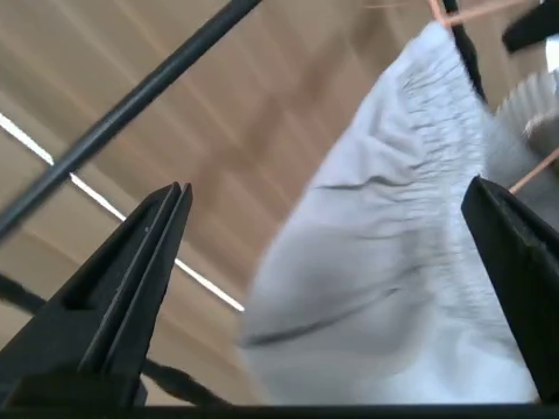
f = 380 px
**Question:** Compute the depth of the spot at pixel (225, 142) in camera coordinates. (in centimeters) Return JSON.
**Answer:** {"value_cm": 83}

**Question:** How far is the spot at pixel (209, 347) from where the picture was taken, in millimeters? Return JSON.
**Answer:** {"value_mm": 1001}

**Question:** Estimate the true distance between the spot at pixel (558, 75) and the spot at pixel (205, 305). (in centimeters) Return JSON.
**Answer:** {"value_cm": 113}

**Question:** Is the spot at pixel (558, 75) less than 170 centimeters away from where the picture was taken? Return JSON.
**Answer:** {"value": true}

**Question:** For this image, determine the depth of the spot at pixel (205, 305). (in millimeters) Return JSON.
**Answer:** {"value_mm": 884}

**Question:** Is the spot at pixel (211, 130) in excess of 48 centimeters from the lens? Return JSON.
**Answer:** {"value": true}

